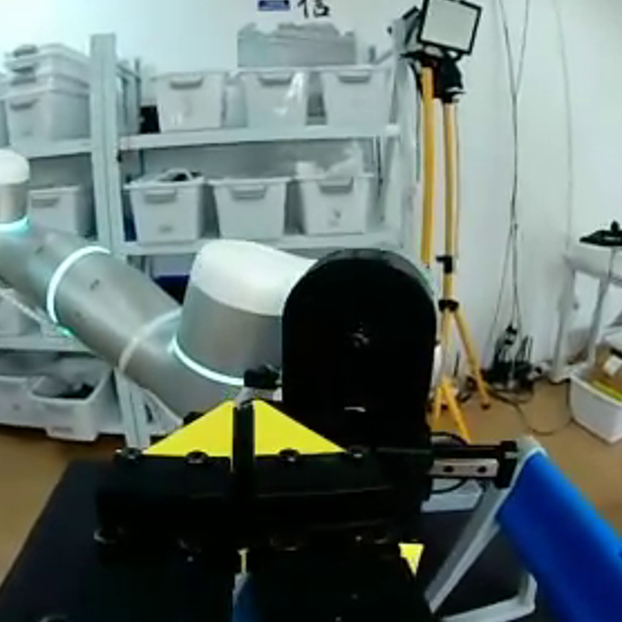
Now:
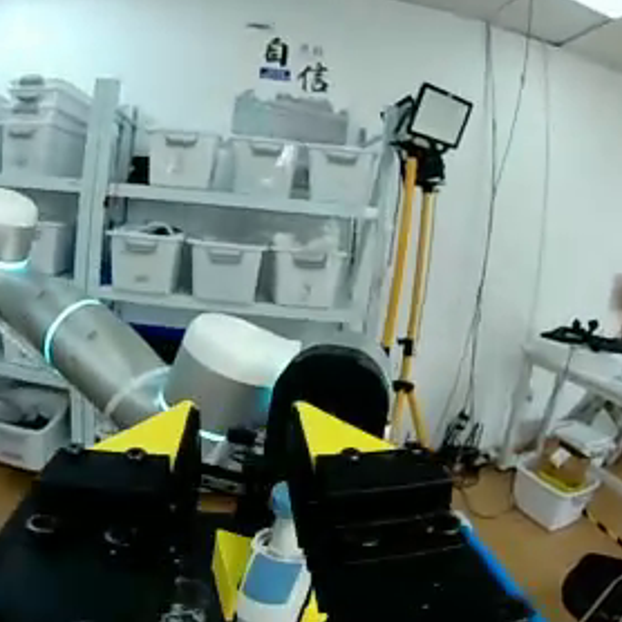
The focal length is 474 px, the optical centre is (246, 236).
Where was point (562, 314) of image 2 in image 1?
[599, 217]
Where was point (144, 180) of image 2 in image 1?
[155, 128]
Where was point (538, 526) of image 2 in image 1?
[597, 439]
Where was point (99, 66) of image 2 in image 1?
[93, 25]
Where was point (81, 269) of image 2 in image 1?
[104, 229]
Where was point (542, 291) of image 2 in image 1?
[576, 196]
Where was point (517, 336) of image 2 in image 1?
[557, 243]
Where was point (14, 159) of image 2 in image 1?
[20, 131]
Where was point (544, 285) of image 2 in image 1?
[577, 189]
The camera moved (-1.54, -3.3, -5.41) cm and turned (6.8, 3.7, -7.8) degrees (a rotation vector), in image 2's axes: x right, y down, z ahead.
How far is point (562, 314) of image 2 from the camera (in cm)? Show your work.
Match in image 1: (599, 217)
Lens distortion: too large to triangulate
Estimated depth ≈ 251.0 cm
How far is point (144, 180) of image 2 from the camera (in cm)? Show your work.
Match in image 1: (155, 128)
Lens distortion: small
Without the rotation = (155, 128) rotated by (-6.8, -3.7, 7.8) degrees = (137, 171)
Disparity in y = 171 - 180 = -9 px, too small to triangulate
Estimated depth ≈ 208.8 cm
